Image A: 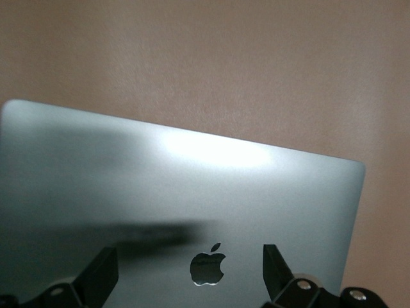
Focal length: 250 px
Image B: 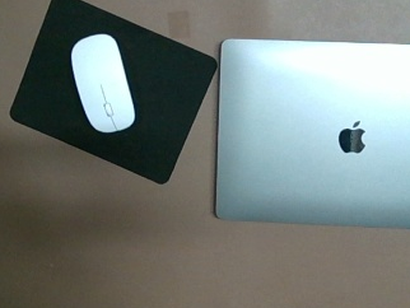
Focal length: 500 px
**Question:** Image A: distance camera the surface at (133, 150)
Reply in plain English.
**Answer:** I'd estimate 17.8 centimetres.

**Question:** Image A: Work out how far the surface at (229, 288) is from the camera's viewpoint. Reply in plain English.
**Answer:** Somewhere near 21.3 centimetres.

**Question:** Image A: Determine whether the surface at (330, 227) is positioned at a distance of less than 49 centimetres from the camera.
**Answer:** Yes.

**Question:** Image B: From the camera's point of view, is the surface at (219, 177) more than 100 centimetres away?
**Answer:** No.

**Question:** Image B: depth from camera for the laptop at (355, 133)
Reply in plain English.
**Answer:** Depth: 55.9 centimetres.

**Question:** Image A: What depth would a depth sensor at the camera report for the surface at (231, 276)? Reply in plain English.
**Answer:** I'd say 21.3 centimetres.

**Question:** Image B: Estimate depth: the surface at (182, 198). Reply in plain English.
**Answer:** It's roughly 59.2 centimetres from the lens.

